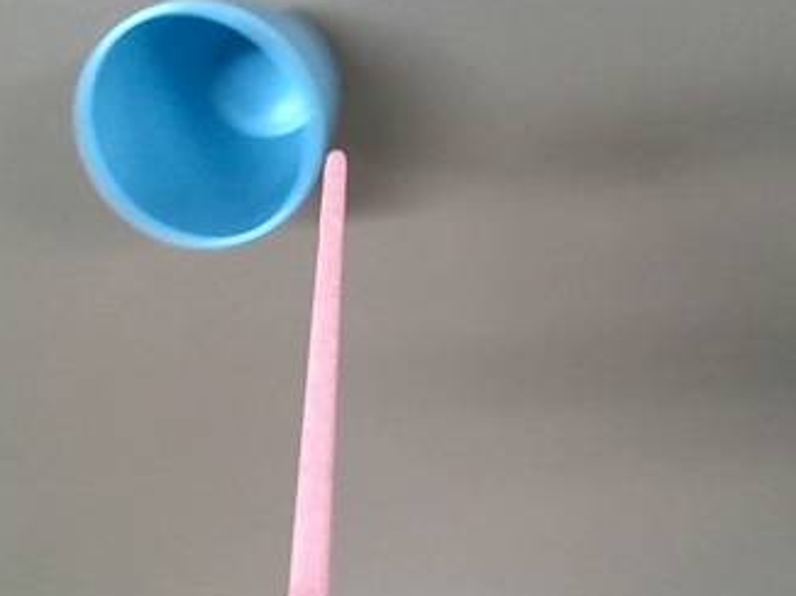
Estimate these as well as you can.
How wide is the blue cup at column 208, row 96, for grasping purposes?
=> 0.083 meters.
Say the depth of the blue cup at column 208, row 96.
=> 0.387 meters.
